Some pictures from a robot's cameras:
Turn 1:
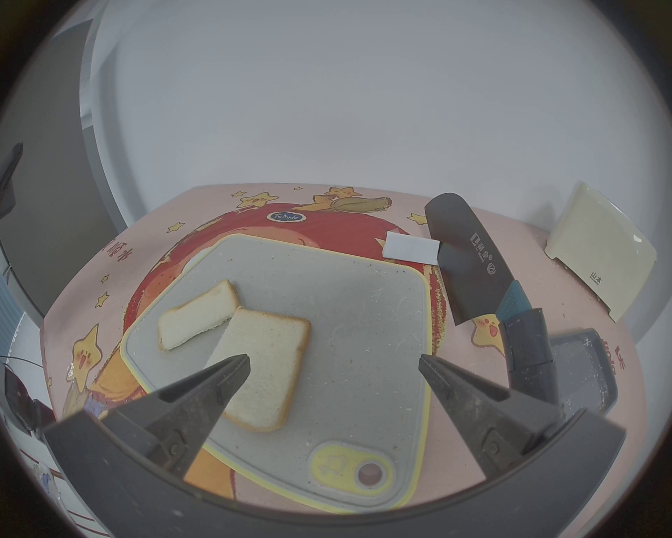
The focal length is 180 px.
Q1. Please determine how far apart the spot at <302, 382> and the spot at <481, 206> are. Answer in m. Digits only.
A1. 0.484

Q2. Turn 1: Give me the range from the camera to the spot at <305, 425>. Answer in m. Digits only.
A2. 0.083

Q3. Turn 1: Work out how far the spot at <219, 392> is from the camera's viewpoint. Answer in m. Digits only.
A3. 0.063

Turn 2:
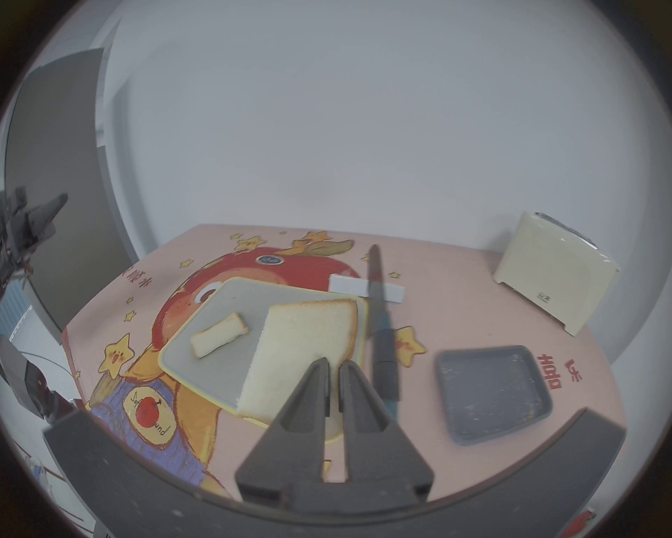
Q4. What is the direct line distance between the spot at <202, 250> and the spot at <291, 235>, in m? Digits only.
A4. 0.247

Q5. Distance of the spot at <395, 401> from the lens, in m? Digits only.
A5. 0.117

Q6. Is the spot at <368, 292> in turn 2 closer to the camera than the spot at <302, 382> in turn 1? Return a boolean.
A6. false

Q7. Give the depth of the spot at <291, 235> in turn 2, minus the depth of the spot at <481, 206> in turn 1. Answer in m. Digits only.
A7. 0.143

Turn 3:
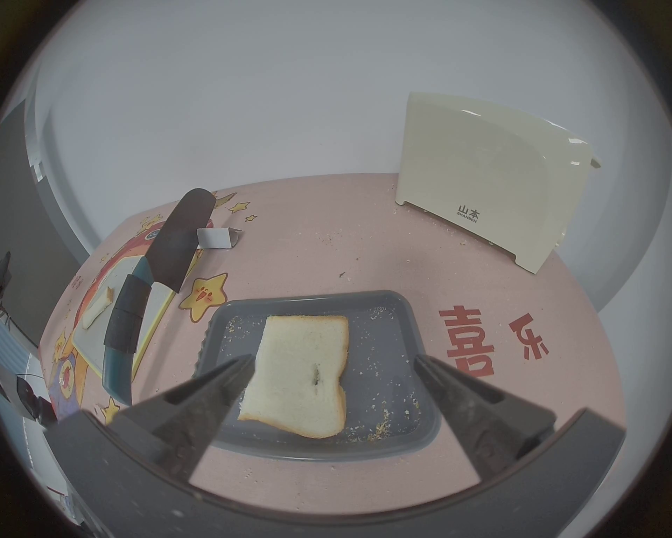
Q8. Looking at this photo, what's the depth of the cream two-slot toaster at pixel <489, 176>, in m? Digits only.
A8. 0.141

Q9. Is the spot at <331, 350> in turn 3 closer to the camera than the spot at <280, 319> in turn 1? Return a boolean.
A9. true

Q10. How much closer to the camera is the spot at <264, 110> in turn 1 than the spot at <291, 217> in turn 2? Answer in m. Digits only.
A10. 0.198

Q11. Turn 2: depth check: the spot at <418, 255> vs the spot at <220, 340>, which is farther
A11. spot at <418, 255>

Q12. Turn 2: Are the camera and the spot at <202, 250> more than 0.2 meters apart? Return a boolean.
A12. true

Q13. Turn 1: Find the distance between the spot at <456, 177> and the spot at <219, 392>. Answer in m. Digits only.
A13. 0.475

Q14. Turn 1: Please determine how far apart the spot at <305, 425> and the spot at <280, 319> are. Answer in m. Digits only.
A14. 0.075

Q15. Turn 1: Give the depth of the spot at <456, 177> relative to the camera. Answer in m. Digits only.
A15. 0.317

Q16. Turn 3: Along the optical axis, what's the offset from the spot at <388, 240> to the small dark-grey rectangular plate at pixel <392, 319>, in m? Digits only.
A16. -0.072

